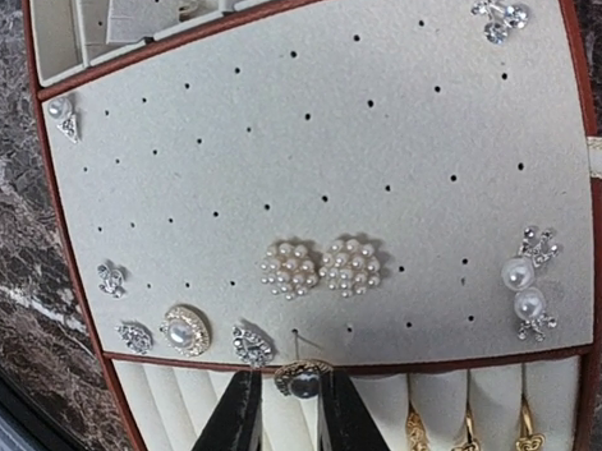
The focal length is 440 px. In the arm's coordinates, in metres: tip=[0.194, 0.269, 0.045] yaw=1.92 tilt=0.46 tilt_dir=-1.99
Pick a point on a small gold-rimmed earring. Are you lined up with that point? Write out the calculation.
Small gold-rimmed earring: pixel (303, 380)
Where the gripper would land: (306, 362)
Offset right in the image ≈ 0.005 m
Offset up in the image ≈ 0.008 m (as if seen from straight overhead; perspective puts the point's pixel below the landing spot)
Image right, in the arm's axes = (cos(yaw), sin(yaw)) = (cos(1.92), sin(1.92)) = (-0.342, 0.940)
Image up, in the arm's axes = (-sin(yaw), cos(yaw)) = (-0.940, -0.342)
Move = offset right * image right + offset up * image up = 0.005 * (-0.342, 0.940) + 0.008 * (-0.940, -0.342) = (-0.009, 0.002) m
Goal = tip + move = (0.194, 0.269) + (-0.009, 0.002) = (0.185, 0.271) m
Length of the move = sqrt((-0.009)^2 + 0.002^2) = 0.009 m
Lined up (within 0.02 m)? 0.009 < 0.02, so yes
